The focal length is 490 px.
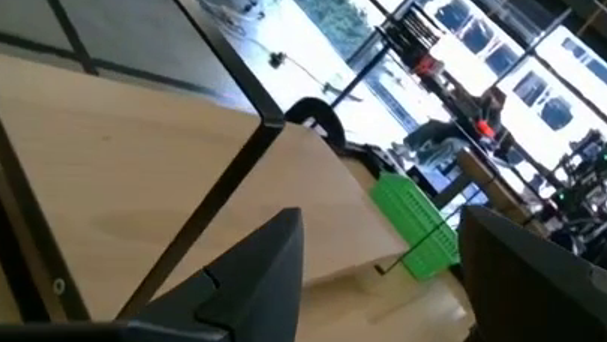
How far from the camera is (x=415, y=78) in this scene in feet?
11.623

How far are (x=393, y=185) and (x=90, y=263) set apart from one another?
1.537 feet

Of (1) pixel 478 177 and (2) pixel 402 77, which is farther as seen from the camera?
(2) pixel 402 77

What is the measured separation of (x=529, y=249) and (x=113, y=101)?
1.008 feet

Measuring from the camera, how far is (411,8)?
3.598 m

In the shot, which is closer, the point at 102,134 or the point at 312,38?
the point at 102,134

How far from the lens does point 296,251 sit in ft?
0.310

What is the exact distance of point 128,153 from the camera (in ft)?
1.013

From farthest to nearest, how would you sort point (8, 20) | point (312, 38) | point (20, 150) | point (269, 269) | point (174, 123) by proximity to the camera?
point (312, 38), point (8, 20), point (174, 123), point (20, 150), point (269, 269)

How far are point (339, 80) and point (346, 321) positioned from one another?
134.13 inches

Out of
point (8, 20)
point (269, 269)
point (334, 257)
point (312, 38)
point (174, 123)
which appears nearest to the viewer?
point (269, 269)

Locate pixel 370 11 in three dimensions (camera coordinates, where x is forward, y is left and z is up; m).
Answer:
(3.727, -0.533, 1.256)

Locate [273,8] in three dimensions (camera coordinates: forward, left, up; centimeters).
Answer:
(402.1, 24.7, 136.4)

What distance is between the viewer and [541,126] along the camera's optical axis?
3200mm

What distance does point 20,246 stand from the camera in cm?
24.2

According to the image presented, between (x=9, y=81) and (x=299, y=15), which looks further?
(x=299, y=15)

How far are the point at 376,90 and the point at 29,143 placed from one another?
11.563 feet

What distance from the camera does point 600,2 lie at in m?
3.168

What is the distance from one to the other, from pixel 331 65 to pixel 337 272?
3.537 metres

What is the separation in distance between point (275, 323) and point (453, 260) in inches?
22.57

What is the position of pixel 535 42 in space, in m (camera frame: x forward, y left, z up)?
(3.265, -1.638, 0.903)

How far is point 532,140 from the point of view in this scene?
3.228m

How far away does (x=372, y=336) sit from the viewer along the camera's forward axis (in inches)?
18.17
